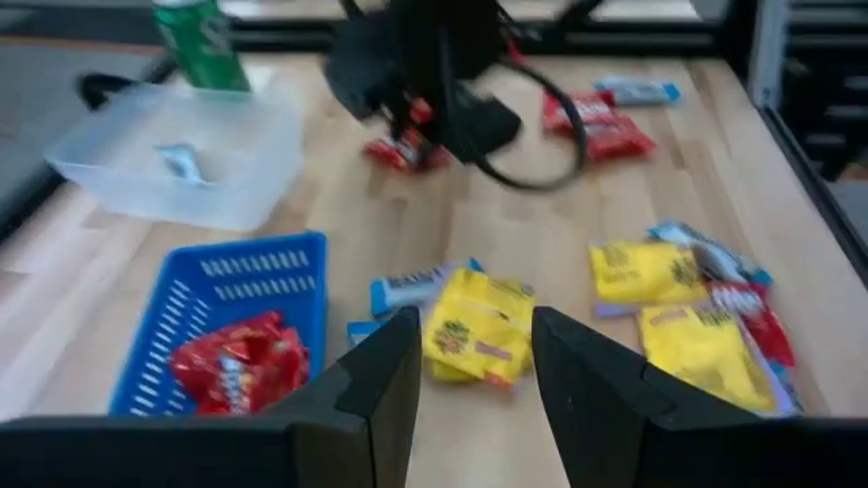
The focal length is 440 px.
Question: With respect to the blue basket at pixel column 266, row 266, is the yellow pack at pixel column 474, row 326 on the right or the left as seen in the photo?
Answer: right

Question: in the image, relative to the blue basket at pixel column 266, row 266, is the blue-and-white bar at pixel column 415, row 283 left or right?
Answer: right

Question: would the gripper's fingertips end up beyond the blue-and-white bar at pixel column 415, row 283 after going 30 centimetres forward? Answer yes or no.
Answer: Yes

